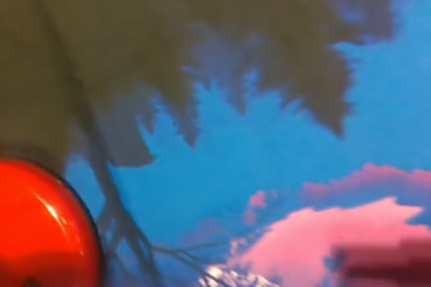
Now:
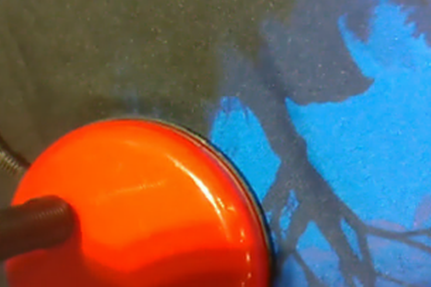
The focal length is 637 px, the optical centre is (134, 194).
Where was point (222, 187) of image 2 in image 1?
[70, 212]
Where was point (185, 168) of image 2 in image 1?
[48, 199]
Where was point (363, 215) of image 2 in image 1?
[150, 237]
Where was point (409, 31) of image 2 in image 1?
[175, 131]
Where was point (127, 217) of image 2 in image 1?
[9, 228]
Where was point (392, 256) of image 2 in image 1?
[166, 263]
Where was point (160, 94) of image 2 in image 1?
[33, 144]
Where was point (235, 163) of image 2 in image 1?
[79, 195]
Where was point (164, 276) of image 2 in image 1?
[32, 267]
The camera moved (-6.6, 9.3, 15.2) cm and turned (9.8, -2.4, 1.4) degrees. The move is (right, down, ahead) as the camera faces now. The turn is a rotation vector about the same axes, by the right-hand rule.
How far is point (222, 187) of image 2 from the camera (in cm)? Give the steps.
Same point in image 1: (70, 212)
Lens distortion: small
Corrected for the turn = (70, 212) rotated by (-9.8, 2.4, -1.4) degrees = (98, 324)
Shift in y = 324 - 187 = 137 px
Pixels from centre = 324 - 194 = 130 px
Depth = (focal length × move down - pixels from centre × move ahead) / shift = (637 × 9.3 - 130 × 15.2) / 137 = (5924.1 - 1976) / 137 = 3948.1 / 137 = 28.8 cm
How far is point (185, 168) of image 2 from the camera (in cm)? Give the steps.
Same point in image 1: (48, 199)
Lens distortion: small
Corrected for the turn = (48, 199) rotated by (-9.8, 2.4, -1.4) degrees = (75, 311)
Shift in y = 311 - 168 = 143 px
Pixels from centre = 311 - 194 = 117 px
Depth = (focal length × move down - pixels from centre × move ahead) / shift = (637 × 9.3 - 117 × 15.2) / 143 = (5924.1 - 1778.4) / 143 = 4145.7 / 143 = 29.0 cm
